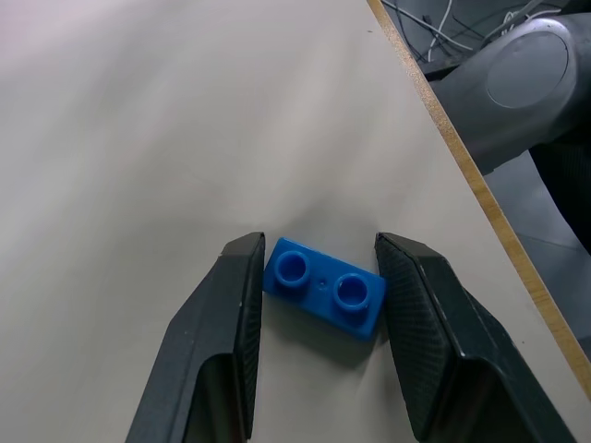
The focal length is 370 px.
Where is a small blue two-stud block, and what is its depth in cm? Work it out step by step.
Location: (324, 296)
Endpoints: (267, 266), (379, 311)
Span in pixels = √((379 − 267)² + (311 − 266)²) = 121 px
Physical span ≈ 3.1 cm
Depth = focal length × physical span ÷ span in pixels = 370 × 3.1 ÷ 121 = 9.5 cm
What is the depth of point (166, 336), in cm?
6.4
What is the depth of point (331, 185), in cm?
11.4
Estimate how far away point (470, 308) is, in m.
0.073
